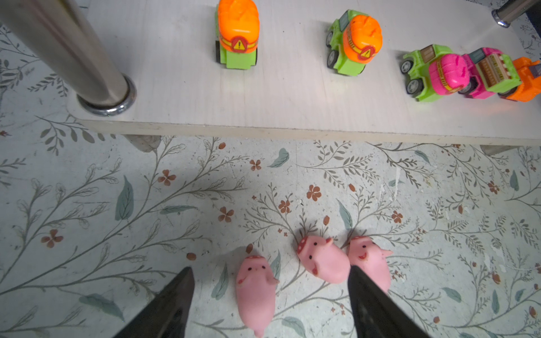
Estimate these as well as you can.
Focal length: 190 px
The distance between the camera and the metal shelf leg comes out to 8.5 cm.
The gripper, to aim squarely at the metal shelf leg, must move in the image up.
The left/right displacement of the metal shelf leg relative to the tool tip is 8.8 cm to the left.
